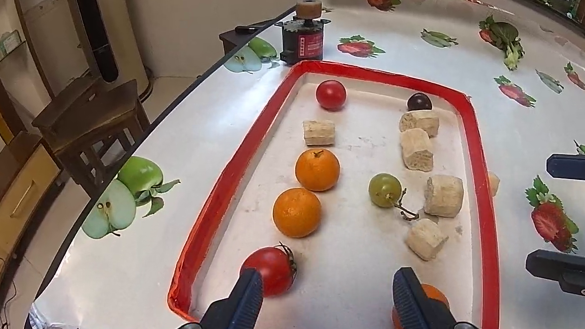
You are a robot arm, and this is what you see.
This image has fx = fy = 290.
Q1. If a laser dot intended for the green grape at 384,189 fell on the tomato at 275,265, would the dot be off to the left or right of where it should be?
A1. Left.

Q2. If the green grape at 384,189 were pushed sideways until it fit snugly against the orange at 296,212, which way would it travel in the photo, right or left?
A2. Left.

